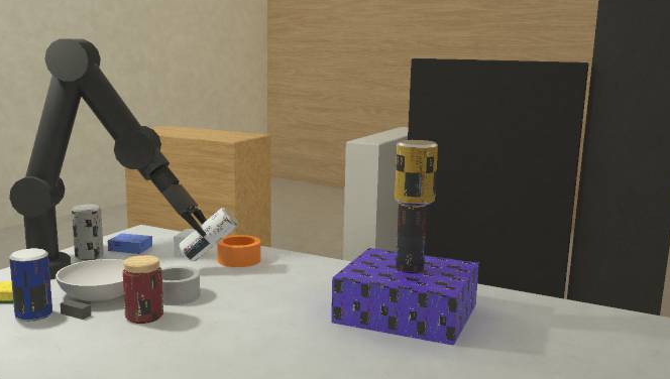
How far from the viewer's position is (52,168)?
1.411 m

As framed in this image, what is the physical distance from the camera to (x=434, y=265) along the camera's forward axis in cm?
131.3

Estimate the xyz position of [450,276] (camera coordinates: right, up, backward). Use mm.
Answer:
(213, -162, -1251)

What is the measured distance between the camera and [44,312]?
48.50 inches

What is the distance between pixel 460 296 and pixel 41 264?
2.479 ft

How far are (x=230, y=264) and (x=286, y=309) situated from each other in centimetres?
29.0

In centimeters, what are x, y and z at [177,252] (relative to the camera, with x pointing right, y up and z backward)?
(-38.0, -15.2, -161.1)

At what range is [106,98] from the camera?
140.9 centimetres

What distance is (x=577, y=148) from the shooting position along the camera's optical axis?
226.4 cm

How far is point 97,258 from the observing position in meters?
1.587

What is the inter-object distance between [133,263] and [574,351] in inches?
31.06

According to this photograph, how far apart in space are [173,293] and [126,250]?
383 mm

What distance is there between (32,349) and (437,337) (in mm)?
687

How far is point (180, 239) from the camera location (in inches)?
63.09

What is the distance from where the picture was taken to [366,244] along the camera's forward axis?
245.2 cm

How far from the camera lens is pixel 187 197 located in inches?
58.77

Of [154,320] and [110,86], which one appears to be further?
[110,86]

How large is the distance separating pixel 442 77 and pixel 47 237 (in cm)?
149.2

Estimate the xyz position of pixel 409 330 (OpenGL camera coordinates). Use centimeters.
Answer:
(13.1, -24.9, -119.5)
